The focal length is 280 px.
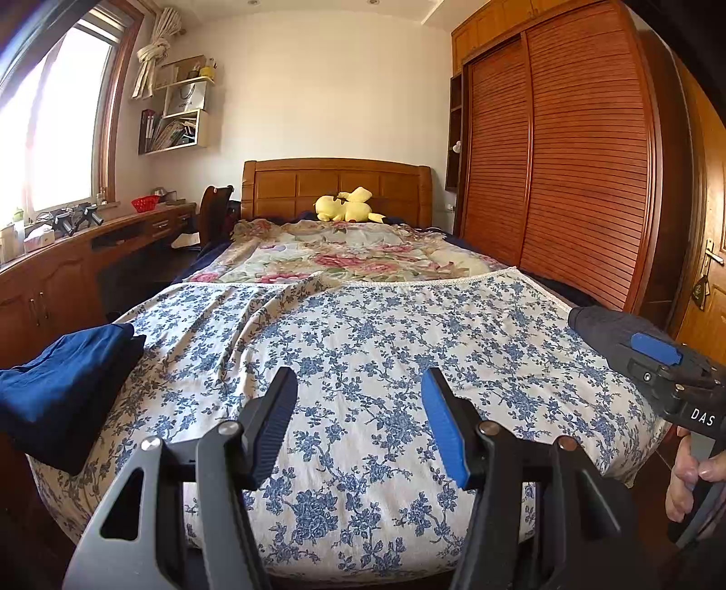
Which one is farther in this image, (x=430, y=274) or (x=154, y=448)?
(x=430, y=274)

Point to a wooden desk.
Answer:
(59, 272)

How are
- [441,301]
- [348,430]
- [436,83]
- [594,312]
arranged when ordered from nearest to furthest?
[348,430], [594,312], [441,301], [436,83]

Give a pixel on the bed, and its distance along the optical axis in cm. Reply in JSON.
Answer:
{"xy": [363, 345], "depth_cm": 58.5}

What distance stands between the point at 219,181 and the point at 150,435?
6.849 feet

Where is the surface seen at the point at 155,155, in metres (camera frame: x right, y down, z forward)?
(-1.664, -1.186, 1.569)

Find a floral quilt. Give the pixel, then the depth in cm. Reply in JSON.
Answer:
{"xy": [345, 254], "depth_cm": 132.4}

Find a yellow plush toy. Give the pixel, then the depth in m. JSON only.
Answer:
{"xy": [345, 210], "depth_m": 1.808}

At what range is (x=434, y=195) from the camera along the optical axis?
2.133m

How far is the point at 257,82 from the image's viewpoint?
1558mm

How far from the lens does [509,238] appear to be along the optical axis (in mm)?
1300

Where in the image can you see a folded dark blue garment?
(59, 390)

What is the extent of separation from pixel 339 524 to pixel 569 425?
369 millimetres

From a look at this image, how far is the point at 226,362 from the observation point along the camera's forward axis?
48.7cm

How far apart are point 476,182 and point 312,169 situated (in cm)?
116.2

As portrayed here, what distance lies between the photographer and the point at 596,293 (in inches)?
29.93

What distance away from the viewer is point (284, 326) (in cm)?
64.2

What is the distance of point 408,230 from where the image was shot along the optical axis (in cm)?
182.1

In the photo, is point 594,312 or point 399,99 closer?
point 594,312

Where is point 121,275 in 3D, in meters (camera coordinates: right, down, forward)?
(-1.248, -0.137, 1.049)

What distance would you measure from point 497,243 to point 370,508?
1507 mm

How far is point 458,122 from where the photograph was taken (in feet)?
5.887
